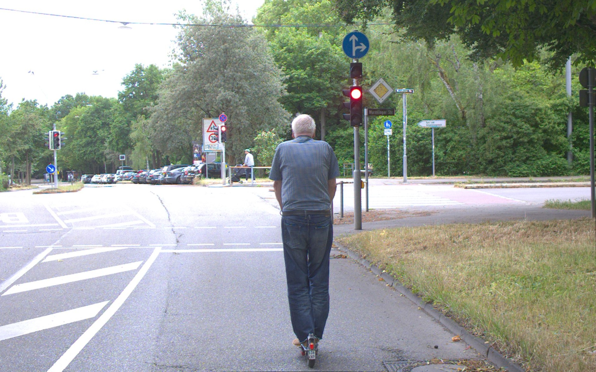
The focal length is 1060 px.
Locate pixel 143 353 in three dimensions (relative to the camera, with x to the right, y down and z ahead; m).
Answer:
(-1.26, 1.41, 8.82)

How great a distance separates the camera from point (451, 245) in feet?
49.3

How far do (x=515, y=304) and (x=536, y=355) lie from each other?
212cm

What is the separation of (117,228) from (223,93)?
37.7 metres

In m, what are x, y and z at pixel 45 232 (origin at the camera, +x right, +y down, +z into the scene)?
(-5.61, 1.12, 23.78)

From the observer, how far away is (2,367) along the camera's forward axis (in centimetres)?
806

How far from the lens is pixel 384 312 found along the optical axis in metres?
11.1

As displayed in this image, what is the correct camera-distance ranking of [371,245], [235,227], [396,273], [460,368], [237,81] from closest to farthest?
[460,368]
[396,273]
[371,245]
[235,227]
[237,81]

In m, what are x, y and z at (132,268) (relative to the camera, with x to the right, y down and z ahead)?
(-2.42, 1.27, 15.74)

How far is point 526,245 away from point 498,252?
511 millimetres

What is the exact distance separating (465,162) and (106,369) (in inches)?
1912

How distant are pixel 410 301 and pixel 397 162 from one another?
46622 mm

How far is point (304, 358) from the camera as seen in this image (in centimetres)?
828

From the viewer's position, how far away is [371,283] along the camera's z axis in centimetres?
1381

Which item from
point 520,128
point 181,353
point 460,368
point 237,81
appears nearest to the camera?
point 460,368

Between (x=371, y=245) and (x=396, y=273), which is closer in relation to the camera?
(x=396, y=273)

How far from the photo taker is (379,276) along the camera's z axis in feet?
48.6

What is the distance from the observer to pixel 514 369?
7.67 meters

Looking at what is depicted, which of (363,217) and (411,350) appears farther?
(363,217)

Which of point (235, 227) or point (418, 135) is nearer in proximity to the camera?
point (235, 227)

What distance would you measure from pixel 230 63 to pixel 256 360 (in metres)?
54.3

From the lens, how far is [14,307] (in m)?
11.6

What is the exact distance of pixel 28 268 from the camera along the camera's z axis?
16.0 m
